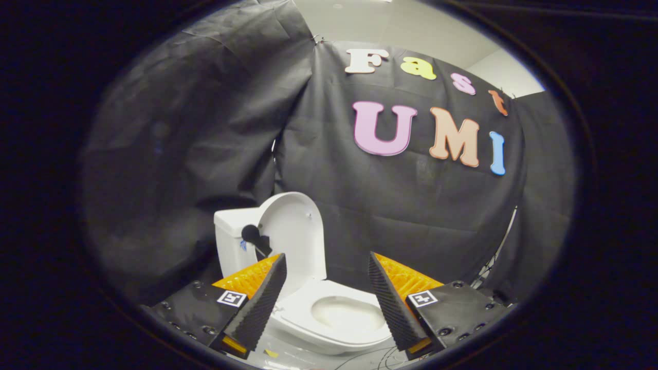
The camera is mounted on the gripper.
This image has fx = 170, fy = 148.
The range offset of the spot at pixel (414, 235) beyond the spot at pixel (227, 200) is 20.3 cm.
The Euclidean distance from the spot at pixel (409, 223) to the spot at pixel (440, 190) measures 24.2 cm.
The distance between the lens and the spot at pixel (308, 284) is 54.2 cm.
